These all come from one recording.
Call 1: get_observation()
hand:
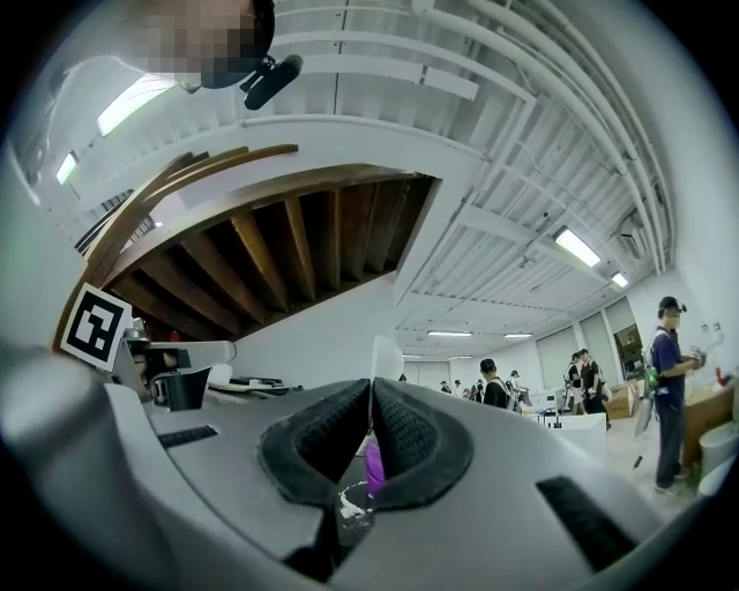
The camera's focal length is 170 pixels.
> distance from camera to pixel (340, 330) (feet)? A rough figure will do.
6 feet
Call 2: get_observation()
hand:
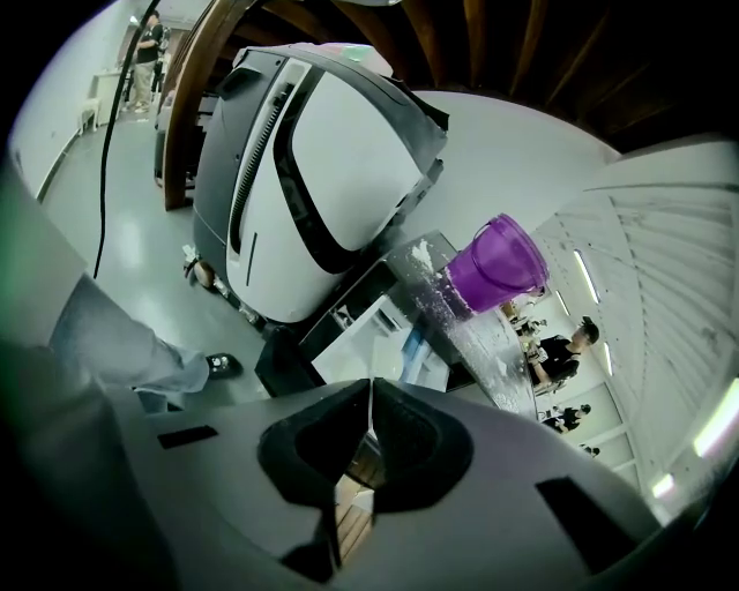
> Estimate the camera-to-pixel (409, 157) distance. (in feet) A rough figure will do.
1 foot
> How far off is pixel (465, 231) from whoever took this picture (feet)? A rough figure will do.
4 feet
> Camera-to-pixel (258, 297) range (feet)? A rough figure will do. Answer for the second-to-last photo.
5 feet
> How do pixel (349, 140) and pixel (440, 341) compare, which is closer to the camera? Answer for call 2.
pixel (440, 341)
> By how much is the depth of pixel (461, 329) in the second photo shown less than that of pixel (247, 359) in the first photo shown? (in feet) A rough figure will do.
4 feet
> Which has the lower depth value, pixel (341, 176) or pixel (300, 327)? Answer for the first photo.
pixel (341, 176)
